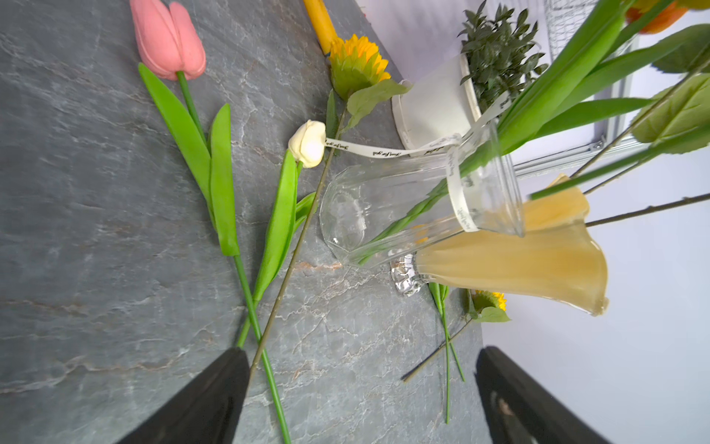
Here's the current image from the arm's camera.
Query: Calculate the distance from pixel (276, 364) to pixel (588, 267). In cm, please. No need to be exact.
Result: 29 cm
Query: Compute the depth of pixel (598, 338) in camera coordinates. In cm, please. No need to be exact.
Result: 59 cm
Query: Answer this for the image: pixel (451, 28) closer to the camera than pixel (573, 94)?
Result: No
Query: whats closer to the camera pixel (307, 106) or pixel (190, 91)
Result: Pixel (190, 91)
